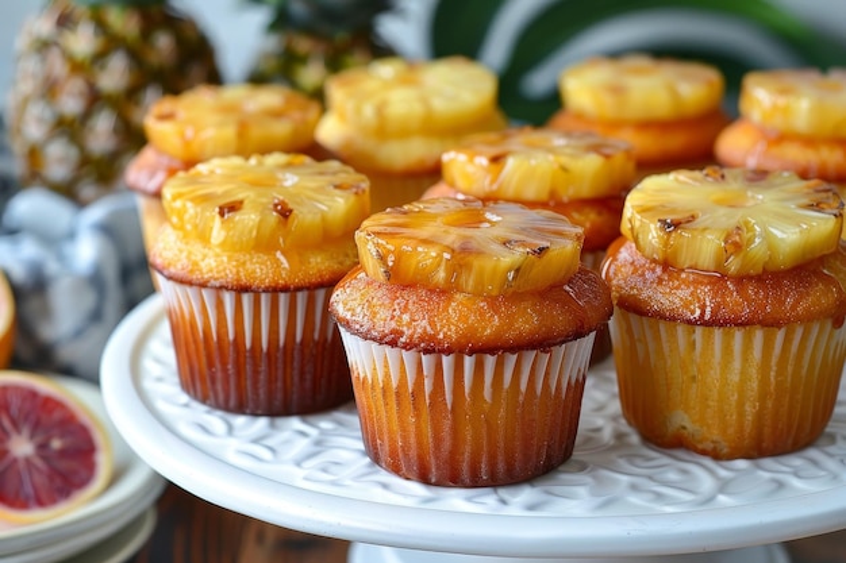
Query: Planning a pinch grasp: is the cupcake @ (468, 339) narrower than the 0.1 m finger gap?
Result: Yes
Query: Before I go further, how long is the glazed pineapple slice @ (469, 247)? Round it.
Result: The longest visible dimension of the glazed pineapple slice @ (469, 247) is 0.06 m.
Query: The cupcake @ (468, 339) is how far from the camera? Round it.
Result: Seen from the camera, the cupcake @ (468, 339) lies at a depth of 0.48 m.
